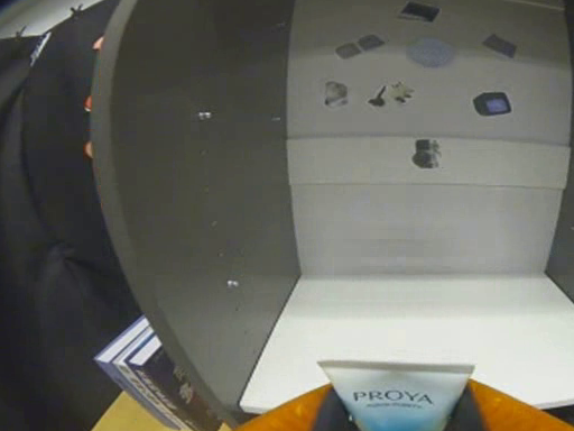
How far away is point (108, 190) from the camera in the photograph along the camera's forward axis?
179 mm

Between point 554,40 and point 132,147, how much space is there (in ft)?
1.556

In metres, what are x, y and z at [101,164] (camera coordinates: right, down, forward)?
(-0.099, -0.033, 0.174)

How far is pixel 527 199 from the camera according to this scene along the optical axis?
1.317 ft

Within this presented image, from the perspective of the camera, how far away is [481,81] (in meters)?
0.383

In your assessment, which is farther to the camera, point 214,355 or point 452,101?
point 452,101

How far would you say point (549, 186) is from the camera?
15.15 inches

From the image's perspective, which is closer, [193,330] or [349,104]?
[193,330]

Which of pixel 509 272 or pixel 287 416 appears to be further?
pixel 509 272

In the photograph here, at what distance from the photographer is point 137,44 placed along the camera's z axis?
0.555ft

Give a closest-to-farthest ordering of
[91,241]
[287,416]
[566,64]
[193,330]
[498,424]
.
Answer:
[498,424] → [287,416] → [193,330] → [566,64] → [91,241]

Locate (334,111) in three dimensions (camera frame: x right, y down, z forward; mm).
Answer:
(53, -151, 447)

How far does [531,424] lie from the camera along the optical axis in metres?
0.076

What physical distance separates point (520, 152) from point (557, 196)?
0.088m

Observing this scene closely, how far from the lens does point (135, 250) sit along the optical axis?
0.630 feet

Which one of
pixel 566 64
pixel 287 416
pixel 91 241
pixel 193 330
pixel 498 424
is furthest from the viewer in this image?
pixel 91 241

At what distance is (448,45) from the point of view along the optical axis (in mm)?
379

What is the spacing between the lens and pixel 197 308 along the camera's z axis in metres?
0.244

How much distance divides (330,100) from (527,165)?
0.269 meters

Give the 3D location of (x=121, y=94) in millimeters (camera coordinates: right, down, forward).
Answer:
(-91, -73, 170)

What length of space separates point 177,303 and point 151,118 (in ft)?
0.420

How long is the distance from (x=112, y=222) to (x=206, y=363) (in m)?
0.132

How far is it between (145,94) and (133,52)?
31mm
